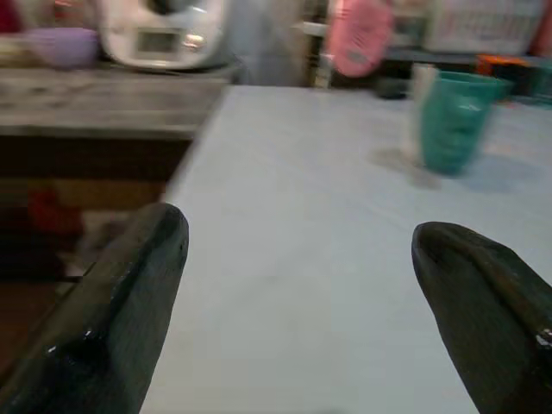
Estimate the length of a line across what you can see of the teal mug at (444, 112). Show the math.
True size ≈ 6.1 cm
Endpoints: (424, 101), (482, 132)
Apparent size = √((482 - 424)² + (132 - 101)²) = 66 px
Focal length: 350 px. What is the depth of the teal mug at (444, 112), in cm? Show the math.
Distance = focal length × true size / apparent size = 350 × 6.1 / 66 = 32.3 cm
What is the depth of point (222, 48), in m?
0.921
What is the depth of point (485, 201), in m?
0.321
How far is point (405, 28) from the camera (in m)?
0.772
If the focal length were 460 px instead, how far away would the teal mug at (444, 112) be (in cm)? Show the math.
Distance = focal length × true size / apparent size = 460 × 6.1 / 66 = 42.5 cm
